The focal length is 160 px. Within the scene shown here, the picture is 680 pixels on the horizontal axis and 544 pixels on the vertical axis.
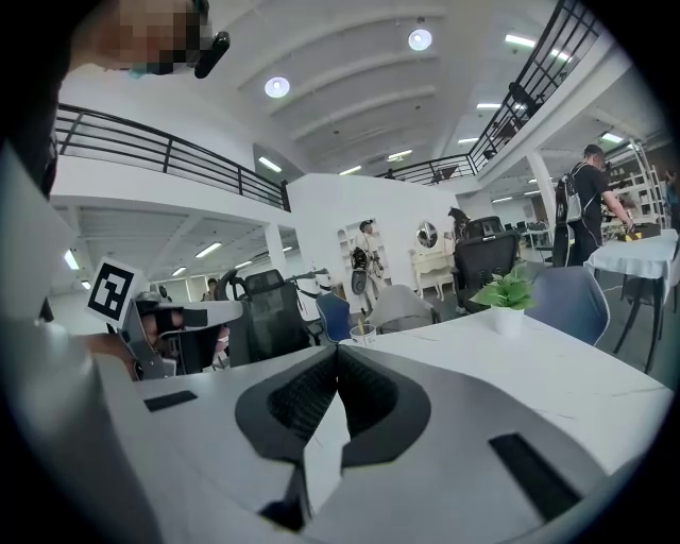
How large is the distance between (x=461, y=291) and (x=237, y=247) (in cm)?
559.8

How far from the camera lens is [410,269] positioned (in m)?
3.11

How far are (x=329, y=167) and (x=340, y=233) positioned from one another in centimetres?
510.3

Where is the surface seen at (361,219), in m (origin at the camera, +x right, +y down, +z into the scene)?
(0.451, -1.070, 3.374)

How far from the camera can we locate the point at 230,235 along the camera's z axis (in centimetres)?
362.9

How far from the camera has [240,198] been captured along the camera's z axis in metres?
2.46

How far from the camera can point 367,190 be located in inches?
131.28

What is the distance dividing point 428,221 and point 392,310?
267.3cm

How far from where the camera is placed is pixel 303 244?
3.88 meters

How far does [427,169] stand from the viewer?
4320 mm

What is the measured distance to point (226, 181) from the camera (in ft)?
8.27

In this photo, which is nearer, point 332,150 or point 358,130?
point 358,130

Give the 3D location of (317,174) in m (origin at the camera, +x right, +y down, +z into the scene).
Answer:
(-0.599, -2.363, 3.671)

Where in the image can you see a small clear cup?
[361,333]

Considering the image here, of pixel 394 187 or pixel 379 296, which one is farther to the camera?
pixel 394 187

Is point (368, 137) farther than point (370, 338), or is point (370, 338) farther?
point (368, 137)

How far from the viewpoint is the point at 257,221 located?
2.91 meters

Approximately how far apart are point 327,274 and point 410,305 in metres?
2.54
